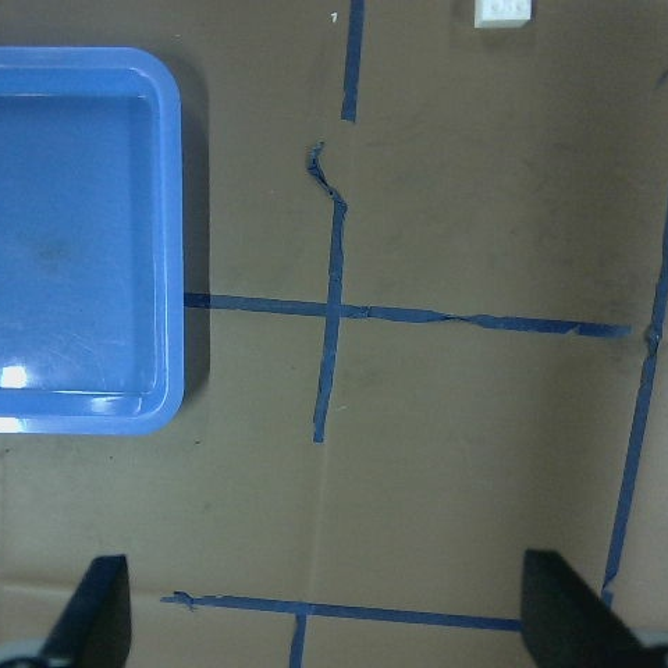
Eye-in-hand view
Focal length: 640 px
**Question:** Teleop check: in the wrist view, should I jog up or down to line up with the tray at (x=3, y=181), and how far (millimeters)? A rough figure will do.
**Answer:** up: 140

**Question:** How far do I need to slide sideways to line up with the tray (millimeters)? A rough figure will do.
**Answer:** left: 209

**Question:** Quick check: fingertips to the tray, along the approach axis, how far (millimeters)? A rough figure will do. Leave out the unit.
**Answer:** 320

